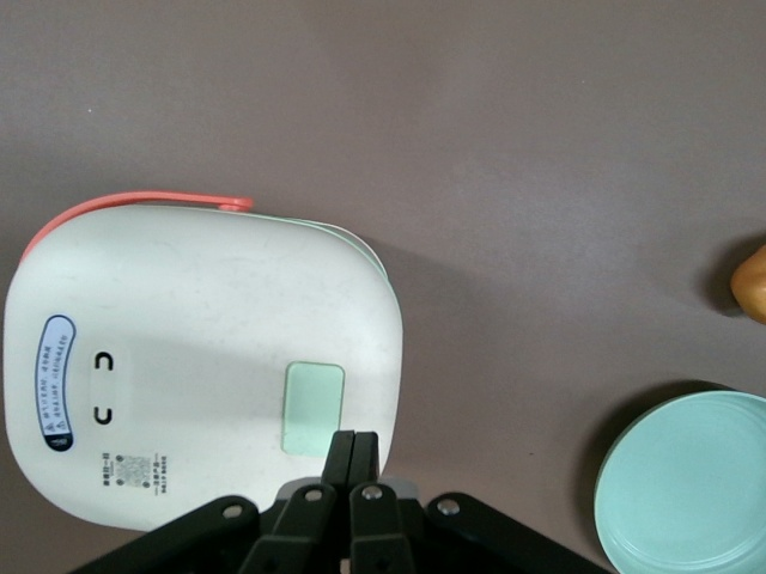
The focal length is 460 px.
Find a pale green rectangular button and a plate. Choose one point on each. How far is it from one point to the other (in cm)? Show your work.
Pale green rectangular button: pixel (315, 408), depth ~ 20.6 cm
Plate: pixel (692, 480), depth ~ 40.5 cm
Gap across the image ~ 32.4 cm
Depth gap = 40.5 - 20.6 = 19.9 cm
Distance = sqrt(gap across the image**2 + depth gap**2) = sqrt(32.4**2 + 19.9**2) = 38.0 cm
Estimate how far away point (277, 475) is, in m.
0.212
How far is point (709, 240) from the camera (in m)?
0.383
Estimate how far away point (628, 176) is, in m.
0.374
